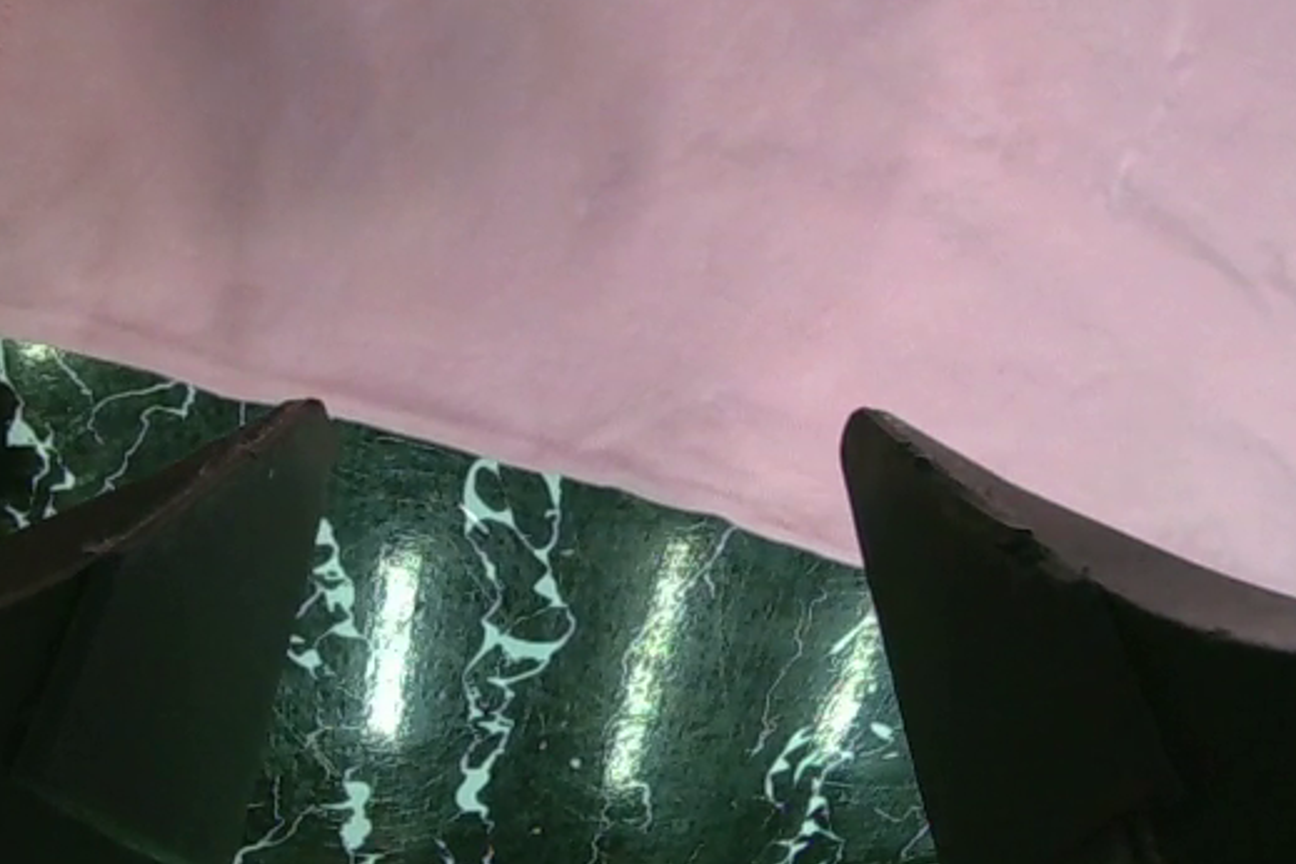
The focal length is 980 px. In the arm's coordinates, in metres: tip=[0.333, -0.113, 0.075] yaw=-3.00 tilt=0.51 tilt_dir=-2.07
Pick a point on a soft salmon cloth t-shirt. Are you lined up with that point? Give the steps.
Soft salmon cloth t-shirt: at (598, 88)
Spot straight below the gripper: (492, 270)
Gap right in the picture ≈ 0.022 m
Gap up in the picture ≈ 0.036 m
Picture right, in the arm's axes = (cos(yaw), sin(yaw)) = (cos(-3.00), sin(-3.00)) = (-0.990, -0.141)
Picture up, in the arm's axes = (-sin(yaw), cos(yaw)) = (0.141, -0.990)
Move = gap right × picture right + gap up × picture up = 0.022 × (-0.990, -0.141) + 0.036 × (0.141, -0.990) = (-0.017, -0.039) m
New position = tip + move = (0.333, -0.113) + (-0.017, -0.039) = (0.316, -0.152) m
Distance to move = √((-0.017)² + (-0.039)²) = 0.043 m
Lined up (within 0.02 m)? 0.043 ≥ 0.02, so no
